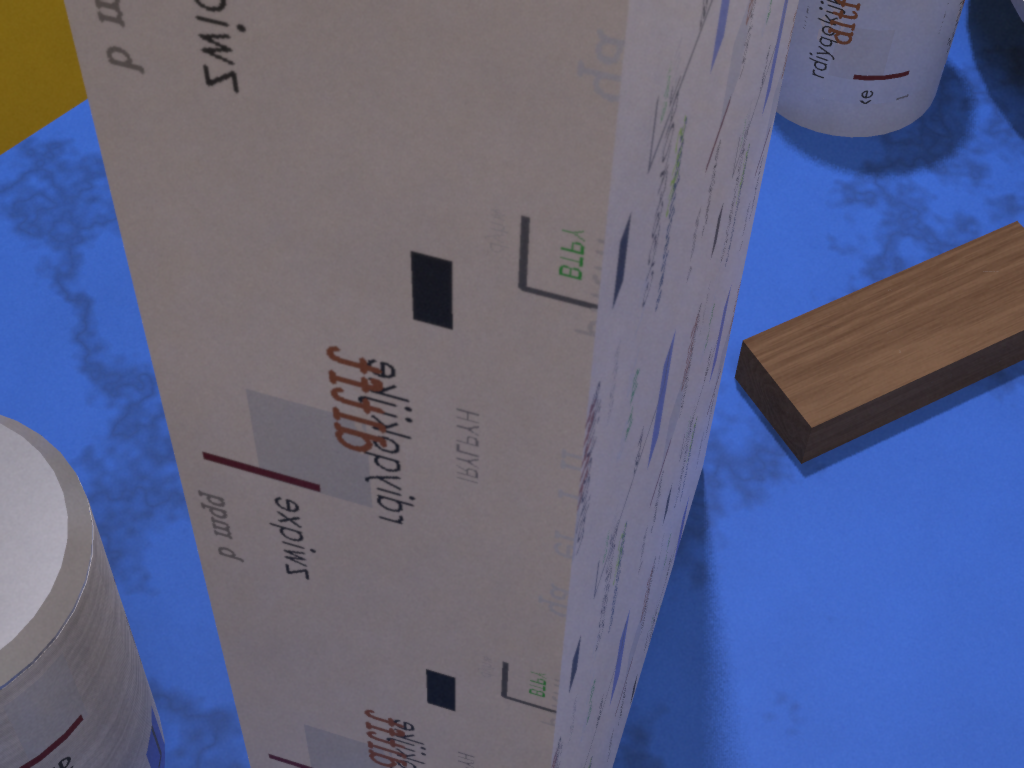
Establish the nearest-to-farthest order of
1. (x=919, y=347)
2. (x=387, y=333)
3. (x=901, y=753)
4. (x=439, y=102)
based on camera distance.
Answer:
(x=439, y=102)
(x=387, y=333)
(x=901, y=753)
(x=919, y=347)

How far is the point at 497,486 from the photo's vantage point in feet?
0.611

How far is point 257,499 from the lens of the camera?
0.673 feet

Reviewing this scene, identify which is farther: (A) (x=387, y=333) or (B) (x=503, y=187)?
(A) (x=387, y=333)

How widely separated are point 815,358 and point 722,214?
198 mm

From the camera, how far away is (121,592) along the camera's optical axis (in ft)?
1.461

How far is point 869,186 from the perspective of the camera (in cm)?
54.1

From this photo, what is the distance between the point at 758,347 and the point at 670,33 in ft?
1.072

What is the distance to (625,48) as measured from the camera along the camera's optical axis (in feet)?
0.432

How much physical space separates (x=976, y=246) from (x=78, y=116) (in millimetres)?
290

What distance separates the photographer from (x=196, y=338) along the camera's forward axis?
0.182 metres

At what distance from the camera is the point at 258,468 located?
199 millimetres

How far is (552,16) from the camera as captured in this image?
0.131 metres

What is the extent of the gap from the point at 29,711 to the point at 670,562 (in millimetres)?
174

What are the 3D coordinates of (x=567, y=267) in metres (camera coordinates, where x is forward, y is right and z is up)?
(0.154, 0.005, 0.011)

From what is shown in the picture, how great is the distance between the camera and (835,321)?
484 millimetres

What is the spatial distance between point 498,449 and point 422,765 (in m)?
0.090

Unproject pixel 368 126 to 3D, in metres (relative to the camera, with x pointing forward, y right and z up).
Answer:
(0.147, -0.013, 0.023)

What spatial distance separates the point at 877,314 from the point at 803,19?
0.103m

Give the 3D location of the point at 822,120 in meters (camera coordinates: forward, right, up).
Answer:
(0.550, 0.102, 0.086)

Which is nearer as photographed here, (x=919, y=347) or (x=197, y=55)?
(x=197, y=55)

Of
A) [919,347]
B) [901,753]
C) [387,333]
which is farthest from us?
[919,347]

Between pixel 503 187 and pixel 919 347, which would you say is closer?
pixel 503 187
